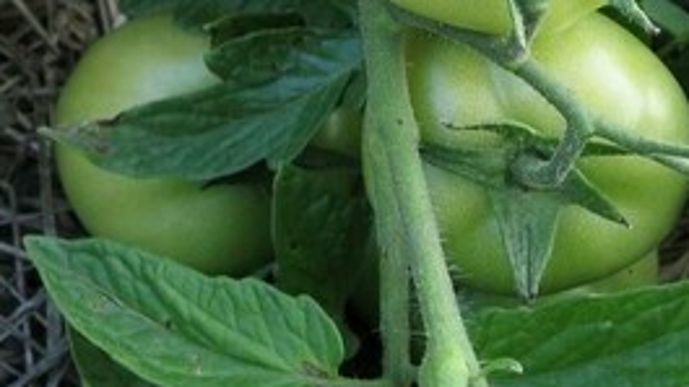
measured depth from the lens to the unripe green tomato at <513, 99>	482 mm
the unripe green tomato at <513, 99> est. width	54 mm
